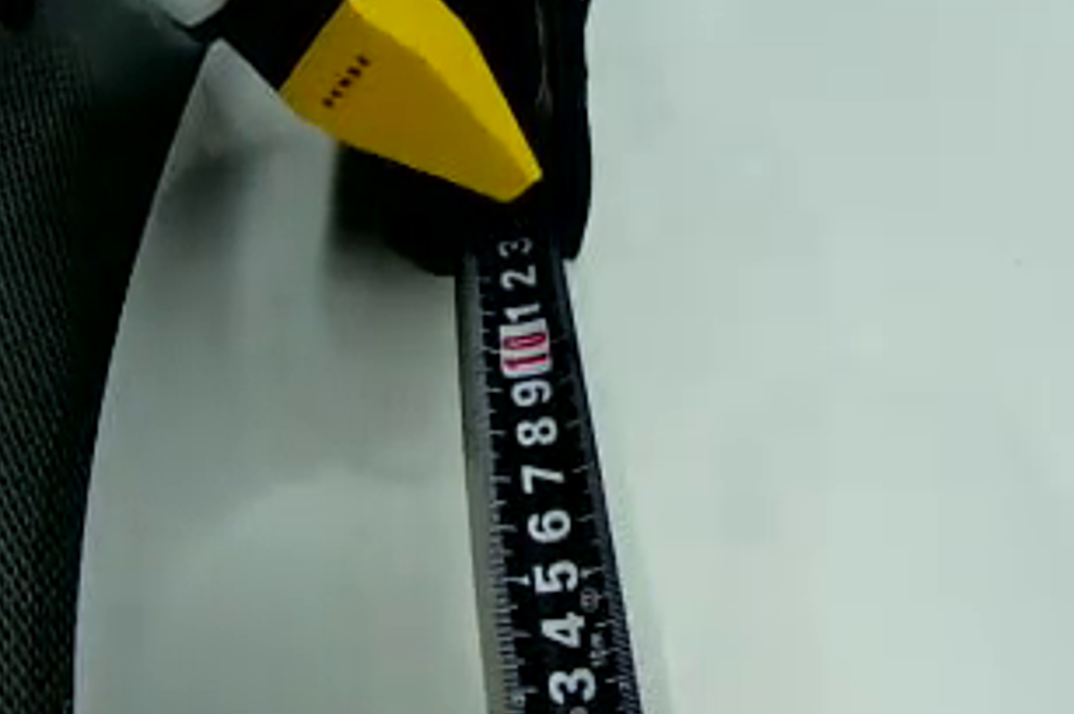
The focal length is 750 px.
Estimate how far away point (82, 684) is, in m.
0.14
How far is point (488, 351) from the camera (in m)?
0.15
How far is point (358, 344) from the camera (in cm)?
17.1
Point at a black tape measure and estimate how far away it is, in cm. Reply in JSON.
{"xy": [564, 687], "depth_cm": 12.5}
